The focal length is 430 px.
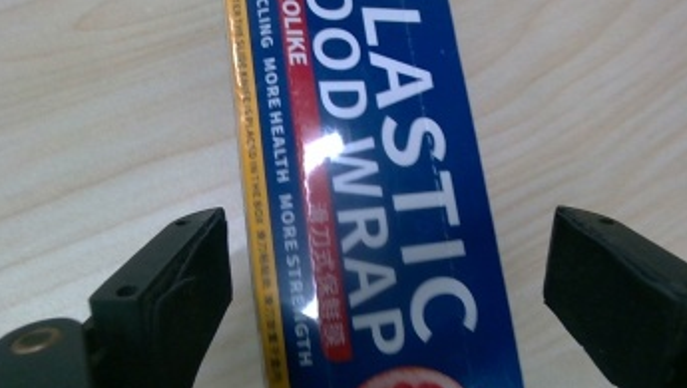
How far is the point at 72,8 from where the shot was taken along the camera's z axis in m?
0.135

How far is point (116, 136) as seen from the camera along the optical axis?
0.426 feet

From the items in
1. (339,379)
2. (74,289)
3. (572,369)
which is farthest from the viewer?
(572,369)

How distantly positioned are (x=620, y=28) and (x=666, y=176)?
0.200 ft

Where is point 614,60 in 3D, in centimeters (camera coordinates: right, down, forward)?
(10.5, -5.2, 16.7)

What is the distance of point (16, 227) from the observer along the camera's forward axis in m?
0.120

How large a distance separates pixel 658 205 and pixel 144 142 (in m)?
0.180

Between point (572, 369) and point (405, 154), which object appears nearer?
point (405, 154)

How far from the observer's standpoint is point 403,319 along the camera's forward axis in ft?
0.218

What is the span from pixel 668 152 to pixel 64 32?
0.703 feet

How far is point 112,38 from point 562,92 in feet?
0.510

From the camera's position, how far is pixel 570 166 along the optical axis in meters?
0.155

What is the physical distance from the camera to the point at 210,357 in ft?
0.400

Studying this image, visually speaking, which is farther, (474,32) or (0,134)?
(474,32)

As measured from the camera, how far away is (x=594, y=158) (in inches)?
6.19

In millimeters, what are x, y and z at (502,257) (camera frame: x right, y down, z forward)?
(53, 21, 143)

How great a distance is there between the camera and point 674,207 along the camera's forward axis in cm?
15.9
